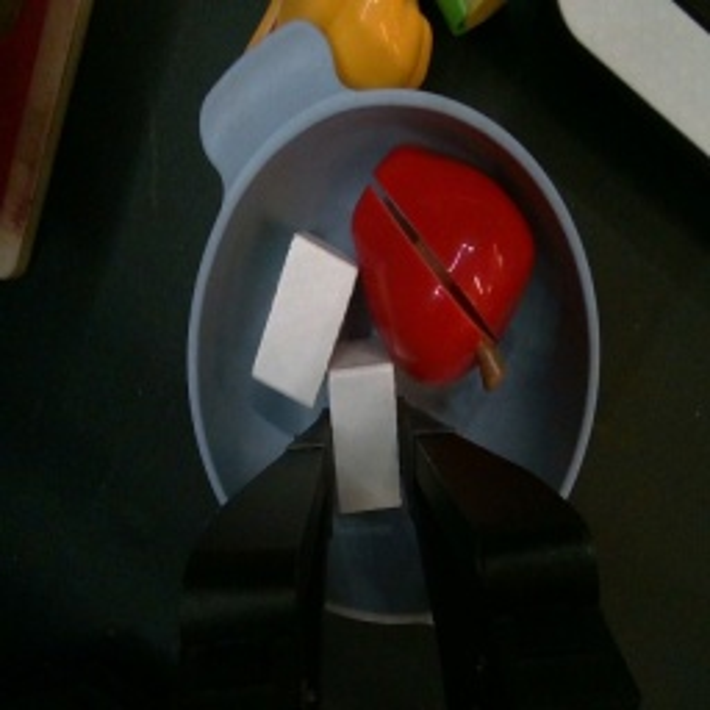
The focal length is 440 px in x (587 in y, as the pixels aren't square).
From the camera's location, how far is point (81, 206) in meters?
0.183

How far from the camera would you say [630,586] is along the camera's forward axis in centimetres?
20.0

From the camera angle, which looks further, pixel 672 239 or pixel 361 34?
pixel 672 239

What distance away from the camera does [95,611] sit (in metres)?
0.215

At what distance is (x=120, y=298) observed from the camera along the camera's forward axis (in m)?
0.189

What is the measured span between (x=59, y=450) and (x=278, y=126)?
16.5cm

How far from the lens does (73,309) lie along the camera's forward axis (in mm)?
192

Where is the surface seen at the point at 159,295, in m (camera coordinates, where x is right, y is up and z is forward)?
(-0.085, 0.020, 0.188)

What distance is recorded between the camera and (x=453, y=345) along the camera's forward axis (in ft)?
0.429

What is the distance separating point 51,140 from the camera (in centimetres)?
17.0

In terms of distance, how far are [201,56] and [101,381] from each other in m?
0.115

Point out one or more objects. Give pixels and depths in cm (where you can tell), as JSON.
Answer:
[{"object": "grey-blue bowl", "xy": [239, 264]}, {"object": "red pepper-like toy", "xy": [445, 253], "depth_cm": 12.6}, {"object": "yellow toy", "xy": [356, 31], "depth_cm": 13.1}]

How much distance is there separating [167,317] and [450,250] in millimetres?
127

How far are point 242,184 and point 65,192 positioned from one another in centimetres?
11.4

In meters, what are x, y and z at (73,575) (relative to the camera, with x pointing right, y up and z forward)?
(-0.140, -0.081, 0.213)

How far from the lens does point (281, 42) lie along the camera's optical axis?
0.122 metres

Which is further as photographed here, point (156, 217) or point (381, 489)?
point (156, 217)

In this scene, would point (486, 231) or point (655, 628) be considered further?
point (655, 628)
